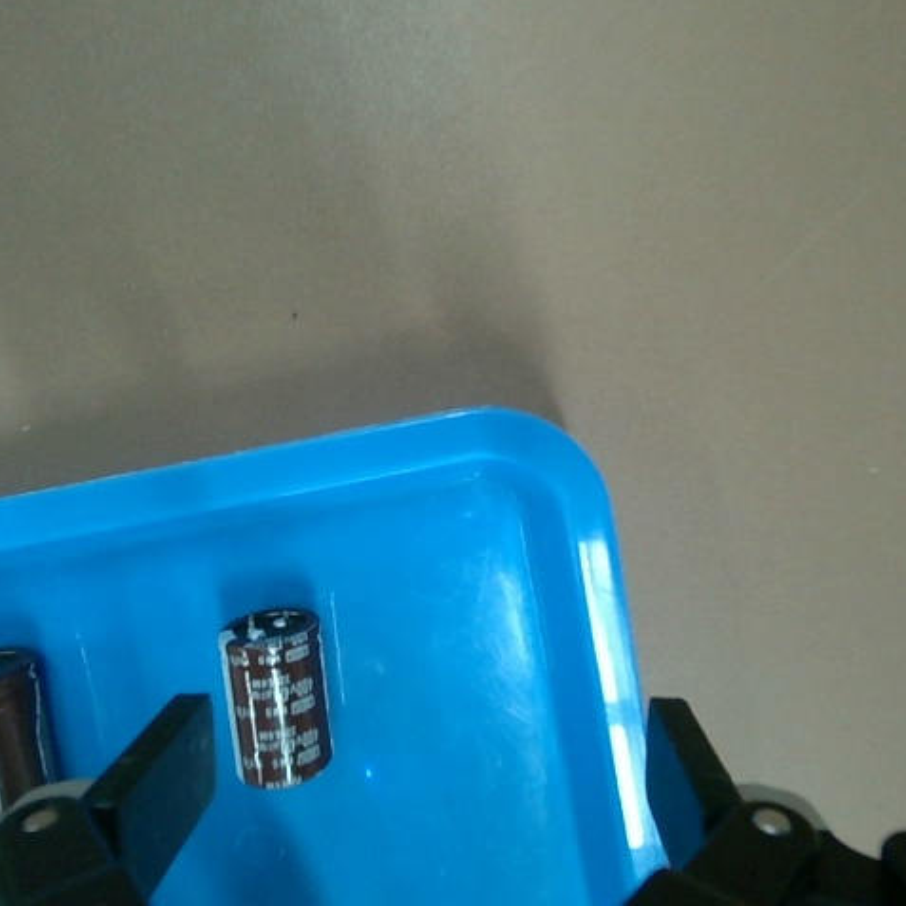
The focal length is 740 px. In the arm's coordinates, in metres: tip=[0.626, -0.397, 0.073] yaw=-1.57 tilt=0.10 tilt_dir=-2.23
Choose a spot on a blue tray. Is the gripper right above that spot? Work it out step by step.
Blue tray: pixel (447, 540)
Where the gripper would land: (426, 613)
Error right in the image ≈ 0.007 m
Error up in the image ≈ 0.024 m
Image right, in the arm's axes = (cos(yaw), sin(yaw)) = (cos(-1.57), sin(-1.57)) = (0.001, -1.000)
Image up, in the arm's axes = (-sin(yaw), cos(yaw)) = (1.000, 0.001)
Move = error right × image right + error up × image up = 0.007 × (0.001, -1.000) + 0.024 × (1.000, 0.001) = (0.024, -0.007) m
Goal = tip + move = (0.626, -0.397) + (0.024, -0.007) = (0.650, -0.404) m
Length of the move = √(0.024² + (-0.007)²) = 0.025 m
Lined up (within 0.02 m)? 0.025 ≥ 0.02, so no
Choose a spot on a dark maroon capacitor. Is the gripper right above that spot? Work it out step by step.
Dark maroon capacitor: pixel (270, 648)
Where the gripper would land: (426, 613)
Error right in the image ≈ -0.045 m
Error up in the image ≈ 0.002 m
Image right, in the arm's axes = (cos(yaw), sin(yaw)) = (cos(-1.57), sin(-1.57)) = (0.001, -1.000)
Image up, in the arm's axes = (-sin(yaw), cos(yaw)) = (1.000, 0.001)
Move = error right × image right + error up × image up = -0.045 × (0.001, -1.000) + 0.002 × (1.000, 0.001) = (0.002, 0.045) m
Goal = tip + move = (0.626, -0.397) + (0.002, 0.045) = (0.628, -0.352) m
Length of the move = √(0.002² + 0.045²) = 0.045 m
Lined up (within 0.02 m)? 0.045 ≥ 0.02, so no
